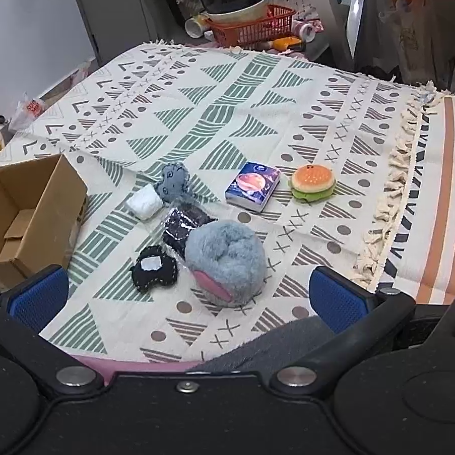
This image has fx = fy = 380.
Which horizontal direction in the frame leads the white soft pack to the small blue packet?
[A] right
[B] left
[A]
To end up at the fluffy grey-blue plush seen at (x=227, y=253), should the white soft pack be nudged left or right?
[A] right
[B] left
[A]
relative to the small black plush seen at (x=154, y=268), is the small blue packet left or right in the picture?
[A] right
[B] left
[A]
